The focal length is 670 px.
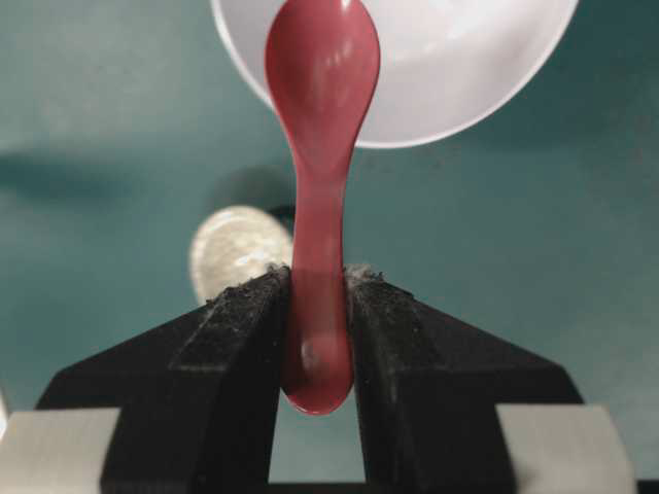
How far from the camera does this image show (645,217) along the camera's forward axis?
31.7 cm

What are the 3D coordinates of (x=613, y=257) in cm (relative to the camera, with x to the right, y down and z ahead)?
(14.0, 0.1, 32.5)

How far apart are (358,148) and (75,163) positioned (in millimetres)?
182

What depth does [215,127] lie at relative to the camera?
37.9cm

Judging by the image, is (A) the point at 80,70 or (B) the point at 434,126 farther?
(A) the point at 80,70

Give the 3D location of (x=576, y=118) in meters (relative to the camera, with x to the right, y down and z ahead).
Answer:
(0.119, -0.066, 0.319)

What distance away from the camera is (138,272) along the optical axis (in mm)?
414

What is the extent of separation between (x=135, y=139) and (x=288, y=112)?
0.796 ft

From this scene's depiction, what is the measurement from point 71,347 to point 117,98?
16.6cm

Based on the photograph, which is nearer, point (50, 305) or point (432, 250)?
point (432, 250)

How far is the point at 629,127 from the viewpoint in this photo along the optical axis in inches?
12.29

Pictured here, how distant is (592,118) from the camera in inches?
12.46

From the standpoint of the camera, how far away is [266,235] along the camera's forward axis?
355 mm

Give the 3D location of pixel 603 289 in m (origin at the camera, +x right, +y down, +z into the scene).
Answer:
(0.137, 0.016, 0.329)

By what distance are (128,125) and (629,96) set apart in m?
0.272

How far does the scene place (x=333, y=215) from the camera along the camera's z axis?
17.0cm

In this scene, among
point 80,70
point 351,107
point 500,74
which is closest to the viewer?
point 351,107

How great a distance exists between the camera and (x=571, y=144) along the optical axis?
0.321 m

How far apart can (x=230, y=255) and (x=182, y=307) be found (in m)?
0.060

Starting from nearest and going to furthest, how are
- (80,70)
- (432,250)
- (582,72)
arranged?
(582,72), (432,250), (80,70)

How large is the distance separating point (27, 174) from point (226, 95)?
0.491ft

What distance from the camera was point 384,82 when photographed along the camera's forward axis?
0.321 metres

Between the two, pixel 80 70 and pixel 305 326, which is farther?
pixel 80 70
